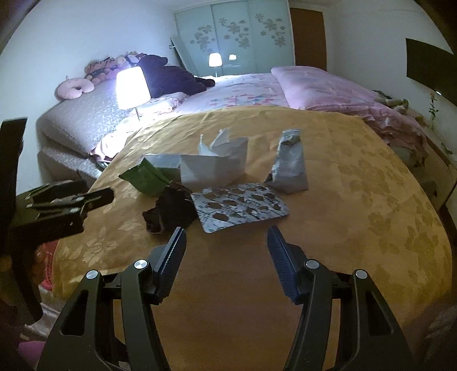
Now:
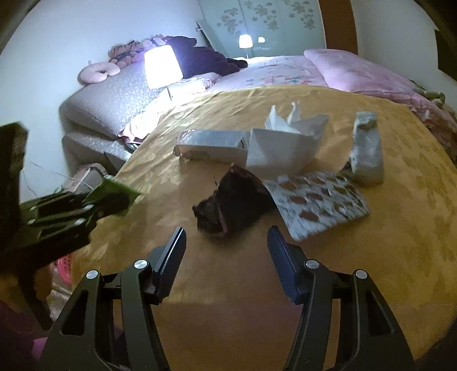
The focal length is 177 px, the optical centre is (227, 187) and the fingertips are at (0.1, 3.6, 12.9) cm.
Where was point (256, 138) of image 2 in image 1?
[184, 161]
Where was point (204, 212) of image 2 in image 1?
[151, 218]
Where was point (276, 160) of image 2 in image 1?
[202, 177]
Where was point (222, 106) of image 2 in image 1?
[179, 130]
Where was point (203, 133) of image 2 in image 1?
[155, 157]
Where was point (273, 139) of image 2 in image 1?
[197, 161]
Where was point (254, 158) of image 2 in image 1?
[186, 176]
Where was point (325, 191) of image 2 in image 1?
[241, 199]
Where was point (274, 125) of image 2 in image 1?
[202, 150]
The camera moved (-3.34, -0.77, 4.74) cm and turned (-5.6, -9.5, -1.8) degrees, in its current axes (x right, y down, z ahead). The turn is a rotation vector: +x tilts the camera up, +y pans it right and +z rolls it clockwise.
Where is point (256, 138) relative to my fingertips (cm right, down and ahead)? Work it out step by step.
Match in image 1: (184, 161)
Lens distortion: small
Without the rotation = (184, 161) rotated by (5.6, 9.5, 1.8) degrees = (215, 143)
Disparity in x = 215 − 256 = -41 px
Pixels from centre = 215 − 227 = -12 px
Depth = (focal length × move right − pixels from centre × move ahead) / disparity = (177 × (-3.34) − (-12) × 4.74) / (-41) = (-591.18 − (-56.88)) / (-41) = -534.3 / (-41) = 13.0 cm
Right of the camera ≈ 2.2 cm
Down from the camera ≈ -3.8 cm
Offset = (right, down, depth) − fingertips = (2.2, -3.8, 13.0) − (0.1, 3.6, 12.9) = (2.1, -7.4, 0.1) cm
Between the fingers? no
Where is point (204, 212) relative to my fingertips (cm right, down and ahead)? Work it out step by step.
Match in image 1: (151, 218)
Lens distortion: too large to triangulate
Depth by eye ≈ 13.2 cm
Right of the camera = (x − centre x) × depth / focal length = (204 − 227) × 13.2 / 177 = -1.7 cm
Down from the camera = (y − centre y) × depth / focal length = (212 − 187) × 13.2 / 177 = 1.9 cm
Offset = (right, down, depth) − fingertips = (-1.7, 1.9, 13.2) − (0.1, 3.6, 12.9) = (-1.8, -1.7, 0.3) cm
Between the fingers? maybe
